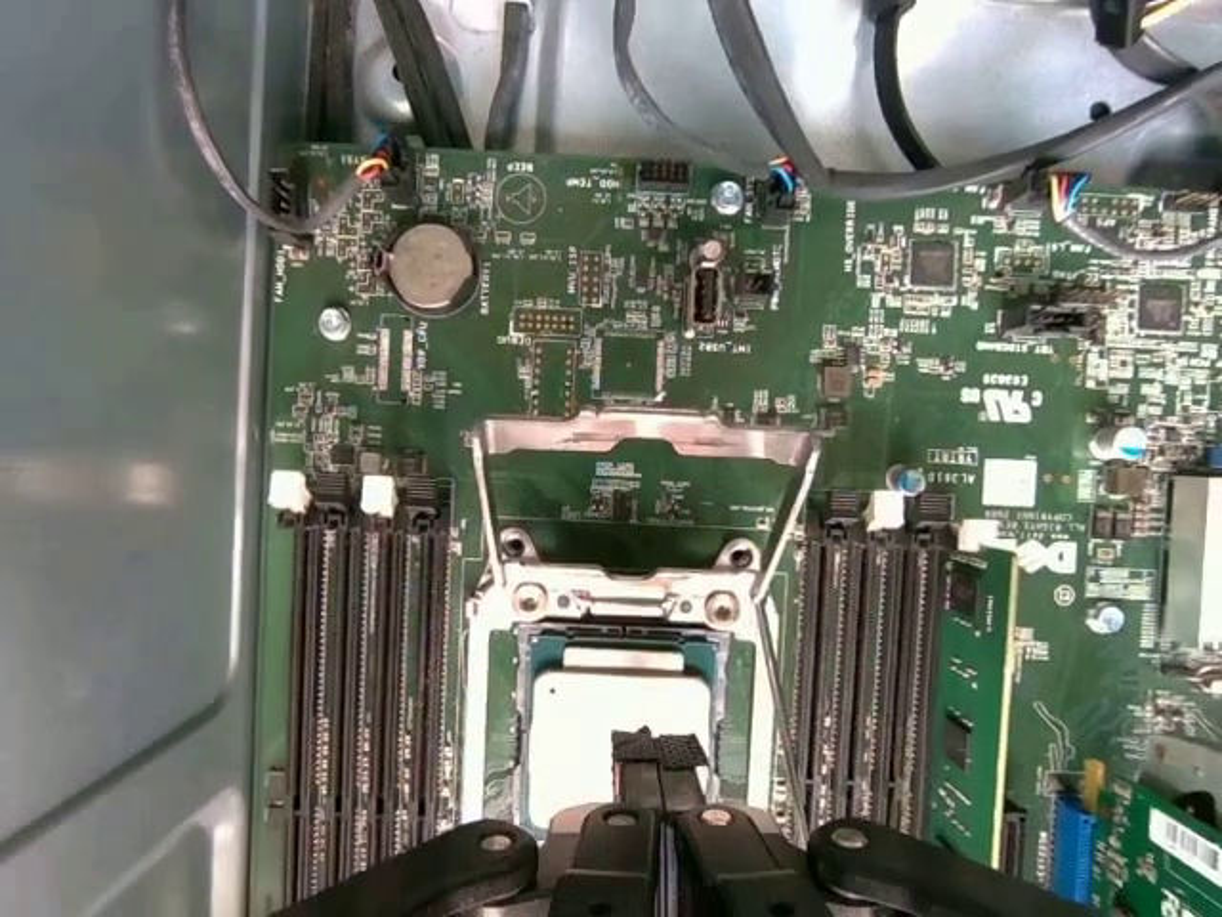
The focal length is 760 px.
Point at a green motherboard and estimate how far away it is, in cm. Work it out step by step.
Pixel: (969, 362)
Edges: (266, 530), (1169, 530)
Apparent span = 1169 − 266 = 903 px
Real span ≈ 22.5 cm
Depth = focal length × real span ÷ apparent span = 760 × 22.5 ÷ 903 = 18.9 cm
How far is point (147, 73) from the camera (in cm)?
13.7
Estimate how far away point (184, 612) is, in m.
0.158
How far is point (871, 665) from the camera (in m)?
0.185
